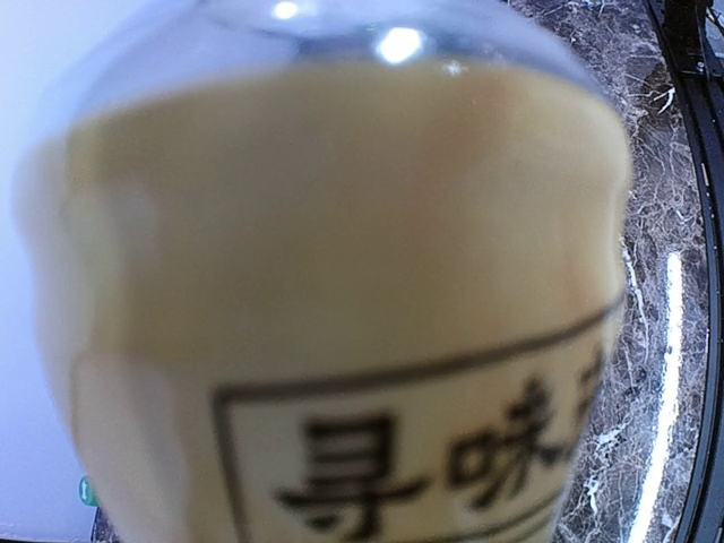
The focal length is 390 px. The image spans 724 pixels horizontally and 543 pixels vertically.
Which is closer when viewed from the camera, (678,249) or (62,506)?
(678,249)

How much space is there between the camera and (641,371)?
25.0cm

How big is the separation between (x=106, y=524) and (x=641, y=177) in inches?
33.95

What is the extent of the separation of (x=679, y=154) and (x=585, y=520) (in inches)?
14.45

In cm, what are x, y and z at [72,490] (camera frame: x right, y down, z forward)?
(-46.6, 36.3, 45.8)

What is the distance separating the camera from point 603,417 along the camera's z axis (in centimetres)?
25.2

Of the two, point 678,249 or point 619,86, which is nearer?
point 678,249

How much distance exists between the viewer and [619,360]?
0.264 m

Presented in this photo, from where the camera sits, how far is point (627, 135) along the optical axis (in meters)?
0.338

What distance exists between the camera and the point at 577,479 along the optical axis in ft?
0.792

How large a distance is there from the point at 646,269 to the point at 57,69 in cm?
77.0

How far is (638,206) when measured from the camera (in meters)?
0.303

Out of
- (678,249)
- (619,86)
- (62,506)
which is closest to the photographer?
(678,249)

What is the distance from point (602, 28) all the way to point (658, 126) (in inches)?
8.39

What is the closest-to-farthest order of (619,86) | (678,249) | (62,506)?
(678,249)
(619,86)
(62,506)

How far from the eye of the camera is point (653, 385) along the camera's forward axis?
24.1 centimetres

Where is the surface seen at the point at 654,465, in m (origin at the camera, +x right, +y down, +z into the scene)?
(0.237, 0.151, 0.214)

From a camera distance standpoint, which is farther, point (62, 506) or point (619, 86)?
point (62, 506)

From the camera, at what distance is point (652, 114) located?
0.327 m

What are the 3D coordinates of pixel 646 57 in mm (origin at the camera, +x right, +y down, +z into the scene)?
(391, -287, 356)

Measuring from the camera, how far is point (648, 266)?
0.916 feet

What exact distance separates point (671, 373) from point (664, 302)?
0.206 feet

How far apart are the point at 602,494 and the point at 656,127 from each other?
37.8 cm
